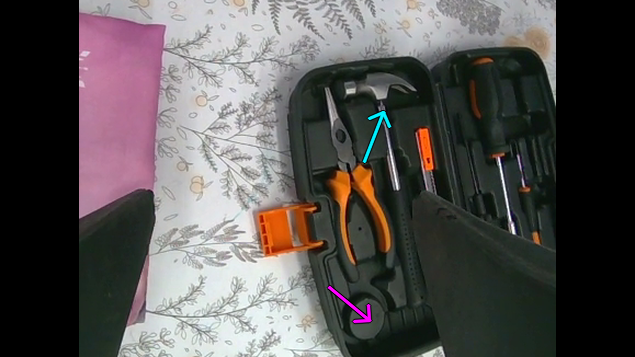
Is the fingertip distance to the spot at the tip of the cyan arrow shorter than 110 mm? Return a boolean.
false
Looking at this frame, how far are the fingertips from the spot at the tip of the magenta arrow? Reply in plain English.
The distance separating the spot at the tip of the magenta arrow from the fingertips is 255 mm.
